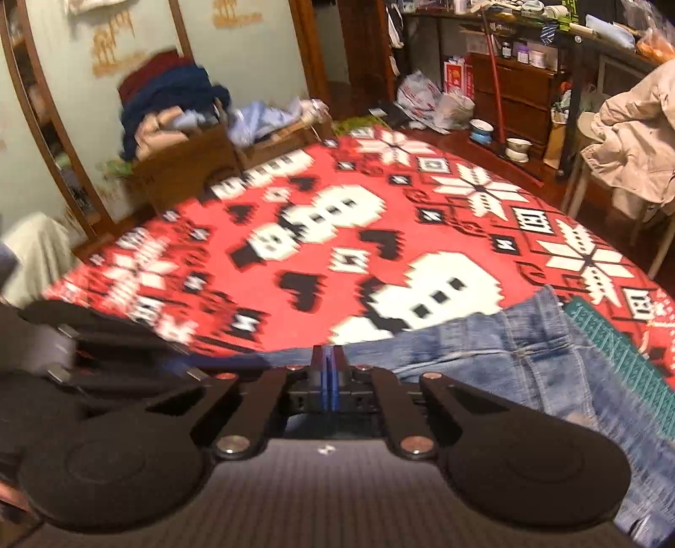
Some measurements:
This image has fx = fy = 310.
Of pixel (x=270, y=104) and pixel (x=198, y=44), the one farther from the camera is pixel (x=270, y=104).
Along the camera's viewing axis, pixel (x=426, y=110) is 5.5 feet out.
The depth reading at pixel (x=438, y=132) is 5.1 feet.
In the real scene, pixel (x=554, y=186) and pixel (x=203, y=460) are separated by 5.1 feet, point to point.
